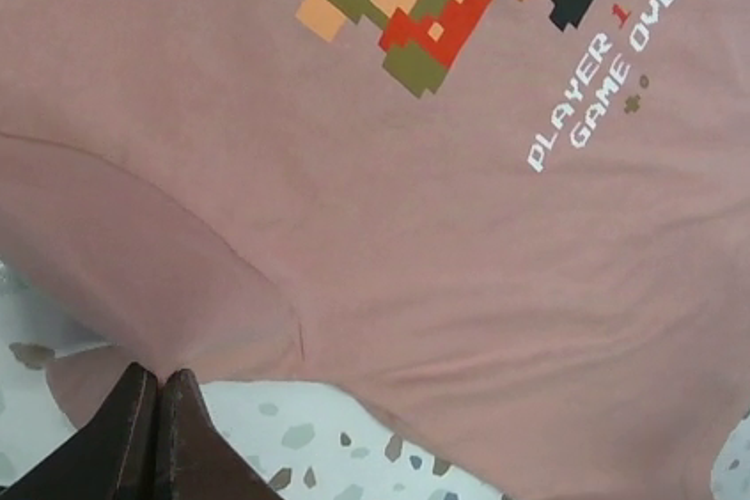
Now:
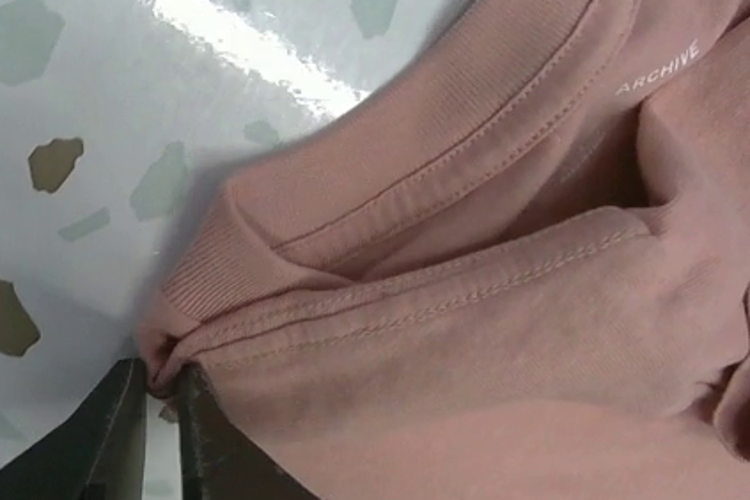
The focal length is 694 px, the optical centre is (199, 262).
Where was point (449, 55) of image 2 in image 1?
out of view
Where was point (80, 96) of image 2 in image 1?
out of view
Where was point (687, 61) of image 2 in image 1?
out of view
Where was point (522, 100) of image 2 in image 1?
out of view
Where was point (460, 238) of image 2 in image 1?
out of view
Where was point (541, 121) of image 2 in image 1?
out of view
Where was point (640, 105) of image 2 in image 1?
out of view
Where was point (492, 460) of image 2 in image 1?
out of view
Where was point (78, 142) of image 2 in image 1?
out of view
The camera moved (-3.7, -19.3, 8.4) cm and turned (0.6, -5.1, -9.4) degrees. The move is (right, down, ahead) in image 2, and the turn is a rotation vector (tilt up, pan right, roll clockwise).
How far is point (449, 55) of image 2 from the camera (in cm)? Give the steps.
Same point in image 1: out of view, so can't triangulate
Depth by eye ≈ 14.1 cm
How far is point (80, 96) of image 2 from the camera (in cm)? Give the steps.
Same point in image 1: out of view, so can't triangulate
Depth by eye ≈ 12.9 cm
